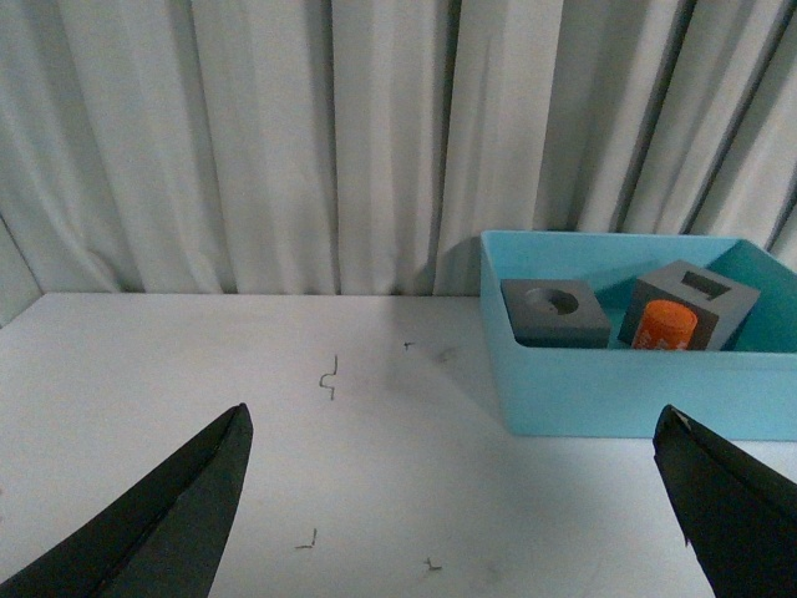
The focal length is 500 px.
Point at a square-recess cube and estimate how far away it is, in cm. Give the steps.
Position in the image: (552, 312)
Endpoints: (508, 313), (604, 313)
Apparent size = 604 − 508 = 96 px
True size ≈ 9.0 cm
Depth = focal length × true size / apparent size = 500 × 9.0 / 96 = 46.9 cm
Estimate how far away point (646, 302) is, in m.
0.529
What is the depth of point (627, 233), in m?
0.587
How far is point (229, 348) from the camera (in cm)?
55.2
